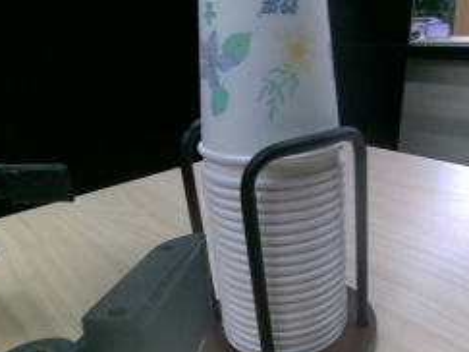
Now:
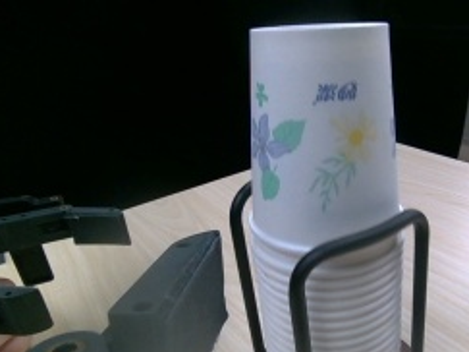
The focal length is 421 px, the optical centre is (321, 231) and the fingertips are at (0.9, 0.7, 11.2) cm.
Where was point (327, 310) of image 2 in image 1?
[275, 222]
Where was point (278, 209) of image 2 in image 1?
[227, 123]
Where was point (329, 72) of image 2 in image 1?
out of view
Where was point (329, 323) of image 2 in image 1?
[278, 237]
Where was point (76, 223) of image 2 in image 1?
[13, 179]
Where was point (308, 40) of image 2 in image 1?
out of view
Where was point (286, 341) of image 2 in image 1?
[238, 263]
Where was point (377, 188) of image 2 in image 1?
[317, 104]
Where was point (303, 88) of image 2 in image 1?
[249, 0]
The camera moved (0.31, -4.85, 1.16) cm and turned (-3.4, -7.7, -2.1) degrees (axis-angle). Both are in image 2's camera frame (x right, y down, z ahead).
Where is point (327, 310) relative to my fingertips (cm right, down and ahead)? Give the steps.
Same point in image 1: (275, 222)
Lens distortion: small
Corrected for the turn = (275, 222) rotated by (3.4, 7.7, 2.1) degrees = (333, 196)
Shift in y = 196 − 310 = -114 px
Pixels from centre = 196 − 231 = -35 px
Depth = (focal length × move down − pixels from centre × move ahead) / shift = (421 × (-4.85) − (-35) × 1.16) / (-114) = (-2041.85 − (-40.6)) / (-114) = -2001.25 / (-114) = 17.6 cm
Right of the camera = (x − centre x) × depth / focal length = (327 − 321) × 17.6 / 421 = 0.3 cm
Down from the camera = (y − centre y) × depth / focal length = (310 − 231) × 17.6 / 421 = 3.3 cm
From the fingertips = (right, down, depth) − fingertips = (0.3, 3.3, 17.6) − (0.9, 0.7, 11.2) = (-0.6, 2.6, 6.4) cm
Would the fingertips close on that exact spot? no
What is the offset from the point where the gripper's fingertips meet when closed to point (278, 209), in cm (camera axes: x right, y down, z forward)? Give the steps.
Same point in image 1: (227, 123)
Lens distortion: small
Corrected for the turn = (227, 123) rotated by (3.4, 7.7, 2.1) degrees = (288, 96)
Shift in y = 96 − 209 = -113 px
Pixels from centre = 96 − 231 = -135 px
Depth = (focal length × move down − pixels from centre × move ahead) / shift = (421 × (-4.85) − (-135) × 1.16) / (-113) = (-2041.85 − (-156.6)) / (-113) = -1885.25 / (-113) = 16.7 cm
Right of the camera = (x − centre x) × depth / focal length = (278 − 321) × 16.7 / 421 = -1.7 cm
Down from the camera = (y − centre y) × depth / focal length = (209 − 231) × 16.7 / 421 = -0.9 cm
From the fingertips = (right, down, depth) − fingertips = (-1.7, -0.9, 16.7) − (0.9, 0.7, 11.2) = (-2.6, -1.6, 5.5) cm
Would the fingertips close on that exact spot? no
